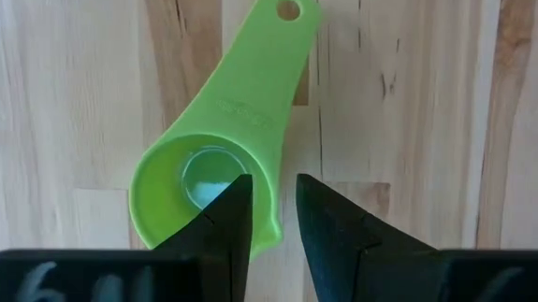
Q1. How far are you from the green measuring cup located at <222, 142>? Measure from the fingertips. Round it.
A1. 4 cm

